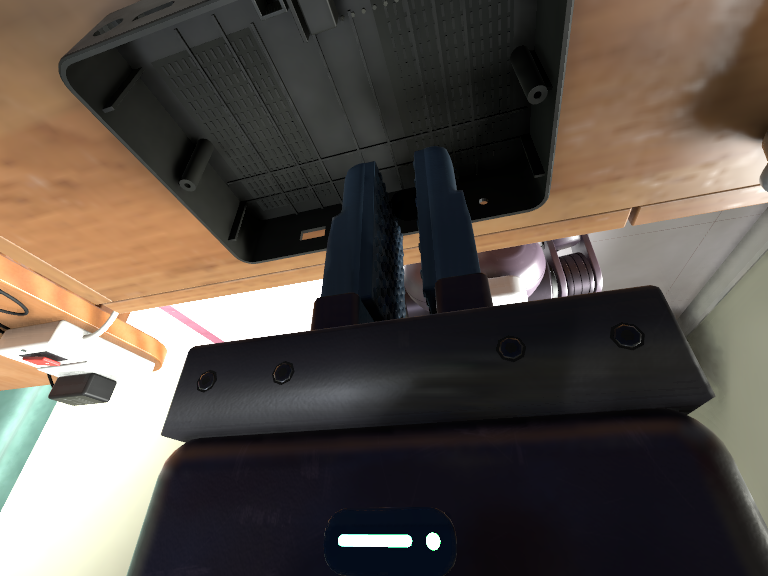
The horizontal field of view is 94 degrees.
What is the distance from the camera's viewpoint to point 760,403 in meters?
1.476

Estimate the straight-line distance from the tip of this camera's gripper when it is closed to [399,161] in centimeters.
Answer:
6.1

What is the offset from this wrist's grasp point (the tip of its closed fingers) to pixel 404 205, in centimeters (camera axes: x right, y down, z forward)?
(-0.1, 0.3, -0.4)

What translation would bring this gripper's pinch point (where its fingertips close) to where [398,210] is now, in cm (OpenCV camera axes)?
(-0.3, 0.4, -0.2)

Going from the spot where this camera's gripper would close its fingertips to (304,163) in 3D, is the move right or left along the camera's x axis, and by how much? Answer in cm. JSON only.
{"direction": "left", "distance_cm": 4.8}

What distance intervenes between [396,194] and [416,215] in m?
0.010

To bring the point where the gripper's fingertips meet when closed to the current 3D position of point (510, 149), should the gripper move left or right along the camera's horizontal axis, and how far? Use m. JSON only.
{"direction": "right", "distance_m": 0.053}

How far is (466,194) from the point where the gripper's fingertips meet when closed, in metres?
0.063

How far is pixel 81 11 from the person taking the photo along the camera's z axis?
129 mm

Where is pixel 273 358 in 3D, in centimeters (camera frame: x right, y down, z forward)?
(-2.3, 1.4, 7.4)

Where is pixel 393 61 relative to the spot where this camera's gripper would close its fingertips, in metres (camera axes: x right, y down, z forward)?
(-0.005, -0.057, 0.014)

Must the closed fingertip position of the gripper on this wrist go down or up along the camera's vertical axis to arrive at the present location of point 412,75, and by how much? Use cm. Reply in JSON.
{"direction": "up", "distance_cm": 5.4}

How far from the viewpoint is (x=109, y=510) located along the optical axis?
1819 millimetres

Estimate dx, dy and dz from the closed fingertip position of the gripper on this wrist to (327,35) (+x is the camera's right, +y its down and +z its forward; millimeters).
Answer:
(-29, -62, 6)

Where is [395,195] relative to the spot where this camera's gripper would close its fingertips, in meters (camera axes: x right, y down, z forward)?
(-0.004, -0.001, -0.003)

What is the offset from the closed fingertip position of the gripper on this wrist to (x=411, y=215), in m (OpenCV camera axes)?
(0.002, 0.006, 0.000)

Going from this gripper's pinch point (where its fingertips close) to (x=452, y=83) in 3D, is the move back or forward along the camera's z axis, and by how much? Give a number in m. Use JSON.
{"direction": "forward", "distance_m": 0.020}

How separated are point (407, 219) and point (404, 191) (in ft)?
0.035

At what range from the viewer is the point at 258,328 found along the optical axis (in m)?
2.046
